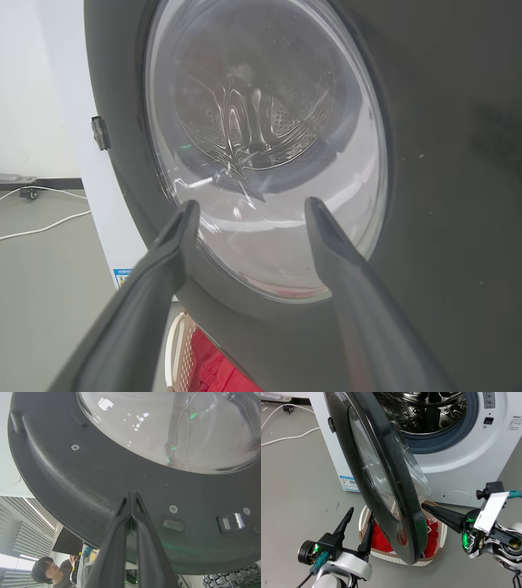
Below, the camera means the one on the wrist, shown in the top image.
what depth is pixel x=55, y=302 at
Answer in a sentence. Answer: The z-distance from the camera to pixel x=55, y=302 is 65.0 cm.
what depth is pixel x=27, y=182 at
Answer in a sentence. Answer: The z-distance from the camera to pixel x=27, y=182 is 100.6 cm.
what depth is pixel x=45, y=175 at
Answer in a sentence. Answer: The z-distance from the camera to pixel x=45, y=175 is 103.1 cm.
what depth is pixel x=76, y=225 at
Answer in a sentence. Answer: The z-distance from the camera to pixel x=76, y=225 is 90.3 cm.
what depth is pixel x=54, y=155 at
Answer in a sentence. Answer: The z-distance from the camera to pixel x=54, y=155 is 99.5 cm.
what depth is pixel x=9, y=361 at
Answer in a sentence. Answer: The z-distance from the camera to pixel x=9, y=361 is 52.8 cm.
